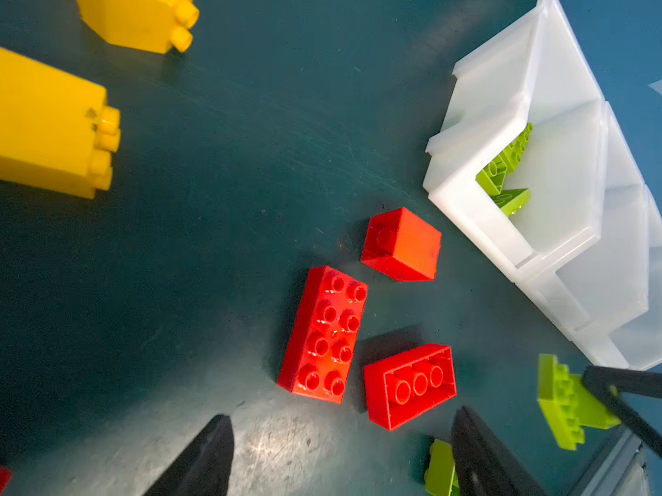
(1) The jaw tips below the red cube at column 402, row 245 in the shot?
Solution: yes
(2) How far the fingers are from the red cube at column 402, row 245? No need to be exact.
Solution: 11 cm
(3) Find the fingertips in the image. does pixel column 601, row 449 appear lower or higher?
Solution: lower
